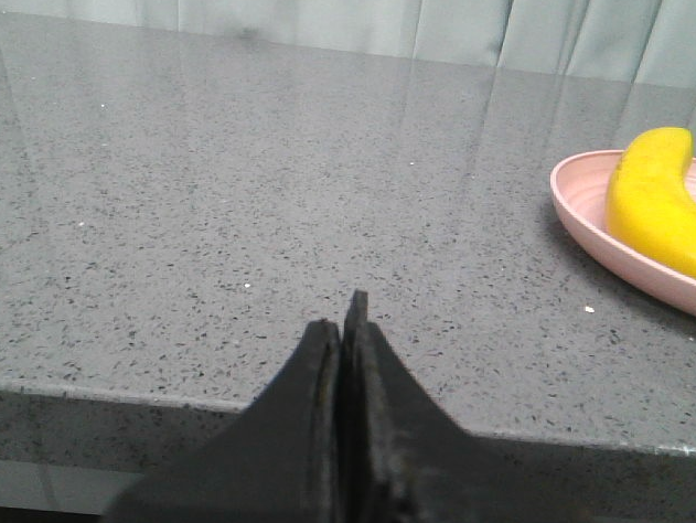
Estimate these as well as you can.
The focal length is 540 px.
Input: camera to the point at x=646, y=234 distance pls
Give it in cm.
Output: It's 25.7cm away.
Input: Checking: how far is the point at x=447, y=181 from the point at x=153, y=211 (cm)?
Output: ~19.3cm
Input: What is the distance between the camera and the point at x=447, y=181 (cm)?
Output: Looks like 37.3cm.
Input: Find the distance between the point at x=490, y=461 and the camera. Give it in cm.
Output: Somewhere near 6.9cm.
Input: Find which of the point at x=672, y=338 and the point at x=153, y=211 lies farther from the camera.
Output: The point at x=153, y=211 is further.
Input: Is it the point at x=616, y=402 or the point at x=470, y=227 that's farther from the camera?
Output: The point at x=470, y=227 is further.
